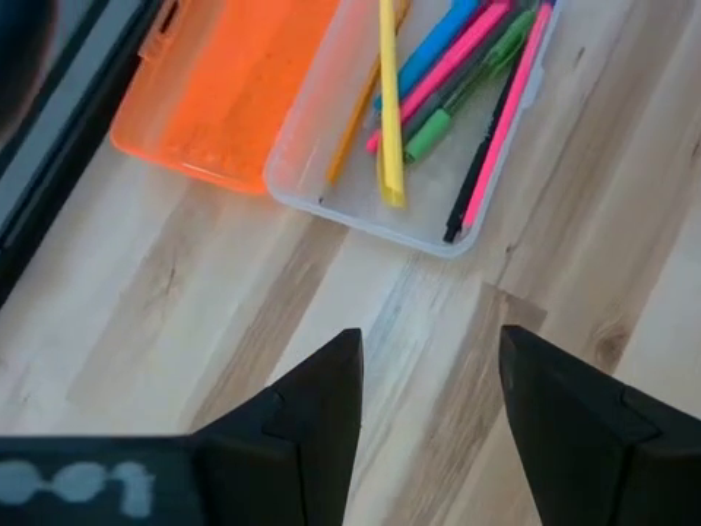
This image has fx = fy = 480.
[INFO] the pink pen at <437, 73> offset from gripper (L/R): right by 1.7cm
[INFO] Cam-frame fingertip up/down to face the pink pen at <437, 73>: up
